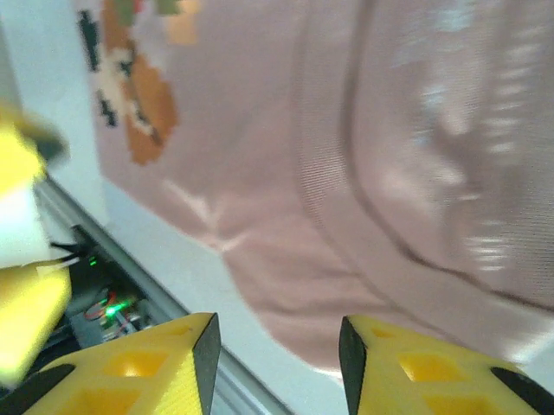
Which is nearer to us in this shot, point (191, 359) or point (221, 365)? Point (191, 359) is nearer the lens.
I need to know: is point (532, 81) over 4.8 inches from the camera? No
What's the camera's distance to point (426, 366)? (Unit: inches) Roughly 2.8 inches.
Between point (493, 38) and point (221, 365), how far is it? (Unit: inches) Straight line: 11.3 inches.
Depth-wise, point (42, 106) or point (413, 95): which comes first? Point (413, 95) is the nearer one.
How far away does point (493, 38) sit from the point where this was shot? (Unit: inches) Estimated at 3.7 inches.
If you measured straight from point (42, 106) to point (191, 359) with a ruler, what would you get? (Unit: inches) Best guess: 20.1 inches.
